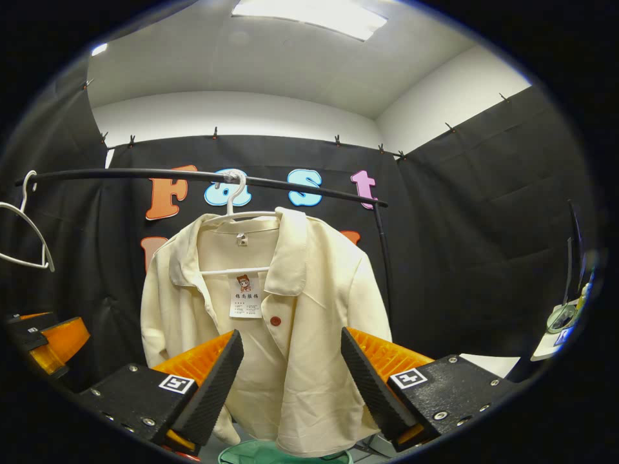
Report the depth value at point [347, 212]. 124.2 cm
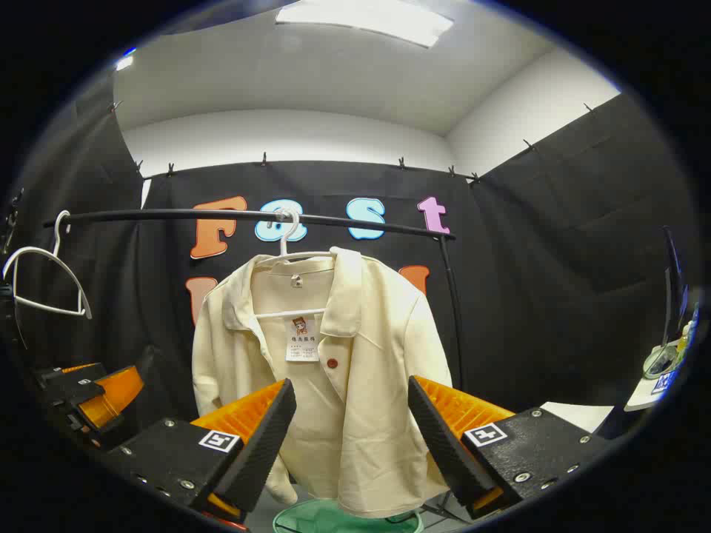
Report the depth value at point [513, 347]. 111.4 cm
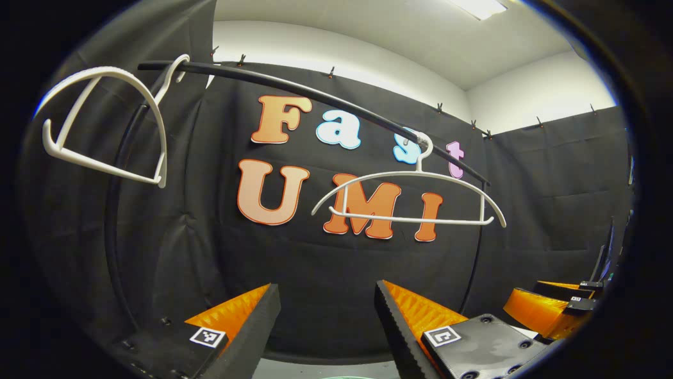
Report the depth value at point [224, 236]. 80.3 cm
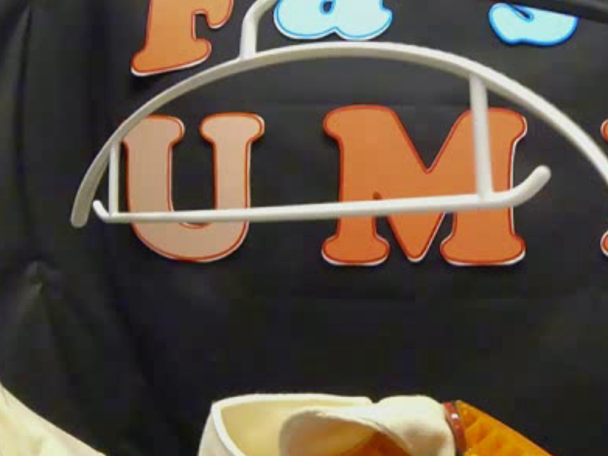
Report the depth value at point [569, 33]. 88.0 cm
